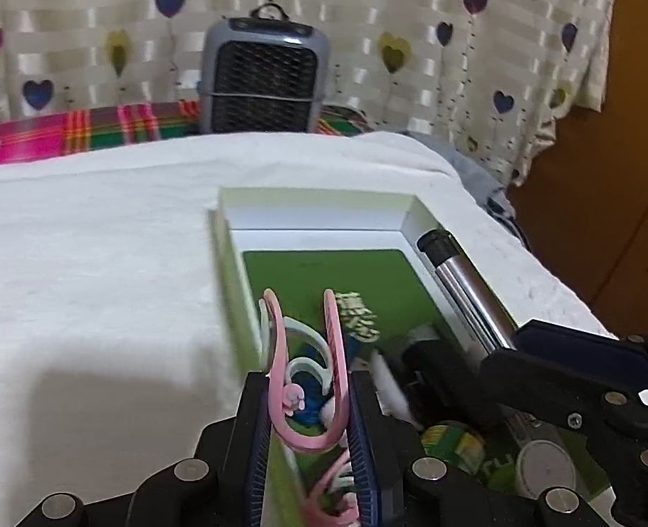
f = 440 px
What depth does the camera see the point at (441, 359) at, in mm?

207 millimeters

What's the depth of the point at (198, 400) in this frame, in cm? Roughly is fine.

19 centimeters

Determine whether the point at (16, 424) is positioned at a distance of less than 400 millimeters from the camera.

yep

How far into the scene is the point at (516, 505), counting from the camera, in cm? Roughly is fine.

7 centimeters

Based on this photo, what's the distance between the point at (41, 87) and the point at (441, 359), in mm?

604 millimeters

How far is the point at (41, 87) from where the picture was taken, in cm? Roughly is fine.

48 centimeters

